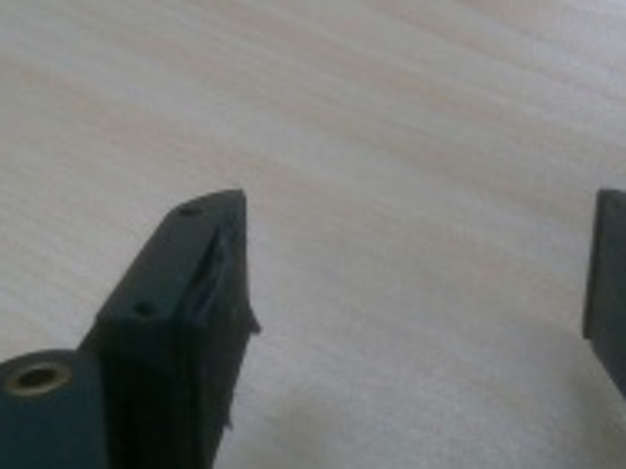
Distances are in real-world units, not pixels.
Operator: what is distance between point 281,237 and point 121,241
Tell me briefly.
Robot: Straight-line distance, point 281,237 to point 121,241: 3.4 cm.
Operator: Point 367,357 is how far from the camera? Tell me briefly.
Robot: Point 367,357 is at a depth of 13.2 cm.
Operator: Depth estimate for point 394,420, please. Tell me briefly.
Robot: In camera coordinates, point 394,420 has a depth of 12.5 cm.
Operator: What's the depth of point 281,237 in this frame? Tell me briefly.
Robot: Point 281,237 is at a depth of 14.9 cm.
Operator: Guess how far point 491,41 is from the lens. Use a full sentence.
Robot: From the viewpoint of this photo, point 491,41 is 16.9 cm away.
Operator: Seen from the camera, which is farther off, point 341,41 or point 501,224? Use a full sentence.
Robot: Comparing point 341,41 with point 501,224, the object at greater depth is point 341,41.
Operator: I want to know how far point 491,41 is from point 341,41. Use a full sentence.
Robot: A straight line from point 491,41 to point 341,41 would be 3.7 cm long.
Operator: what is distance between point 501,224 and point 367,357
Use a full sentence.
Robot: The real-world distance between point 501,224 and point 367,357 is approximately 3.8 cm.
